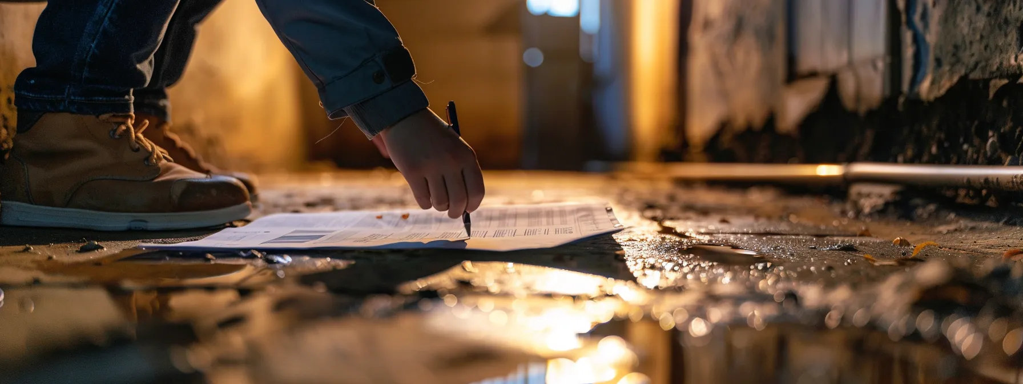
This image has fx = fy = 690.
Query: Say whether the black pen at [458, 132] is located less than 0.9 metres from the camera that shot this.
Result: yes
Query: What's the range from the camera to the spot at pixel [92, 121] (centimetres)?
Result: 71.8 centimetres
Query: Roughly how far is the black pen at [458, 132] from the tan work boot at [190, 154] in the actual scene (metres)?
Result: 0.468 metres
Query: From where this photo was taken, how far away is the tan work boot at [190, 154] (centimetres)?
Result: 87.8 centimetres
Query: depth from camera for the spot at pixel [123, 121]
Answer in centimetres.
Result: 74.1 centimetres
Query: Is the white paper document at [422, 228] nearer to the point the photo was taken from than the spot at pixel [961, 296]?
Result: no
